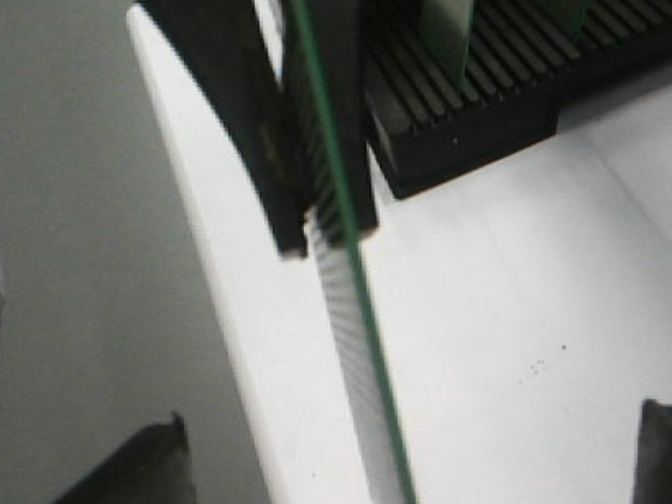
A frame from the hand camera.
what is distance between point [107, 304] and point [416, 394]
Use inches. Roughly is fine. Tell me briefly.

The distance is about 35 inches.

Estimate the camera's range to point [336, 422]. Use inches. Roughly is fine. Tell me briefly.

About 14 inches from the camera.

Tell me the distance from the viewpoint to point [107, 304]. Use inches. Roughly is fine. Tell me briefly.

The depth is 46 inches.

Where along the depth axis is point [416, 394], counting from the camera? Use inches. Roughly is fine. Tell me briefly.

Point [416, 394] sits about 14 inches away.

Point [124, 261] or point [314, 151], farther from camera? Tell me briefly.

Point [124, 261] is farther.

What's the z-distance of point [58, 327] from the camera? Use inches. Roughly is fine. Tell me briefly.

Close to 46 inches.

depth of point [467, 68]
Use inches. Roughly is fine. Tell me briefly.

17 inches from the camera.

